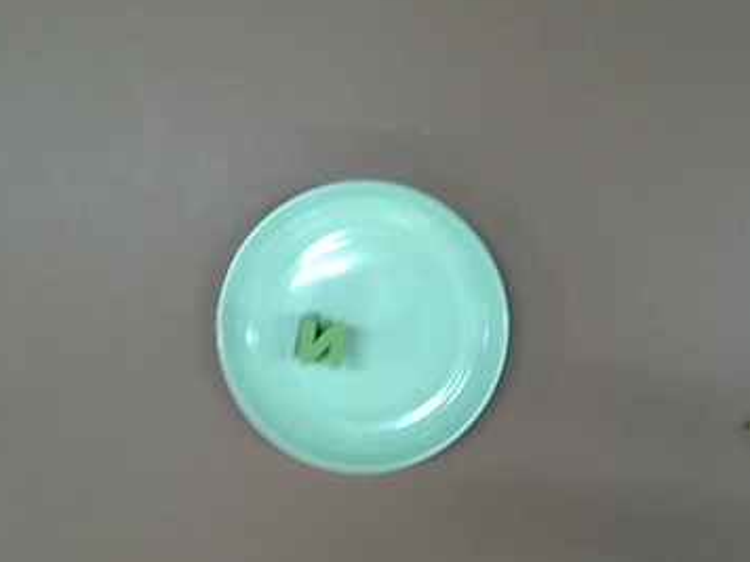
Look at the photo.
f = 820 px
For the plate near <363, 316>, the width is 20.0 centimetres.
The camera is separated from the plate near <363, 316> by 58.1 centimetres.
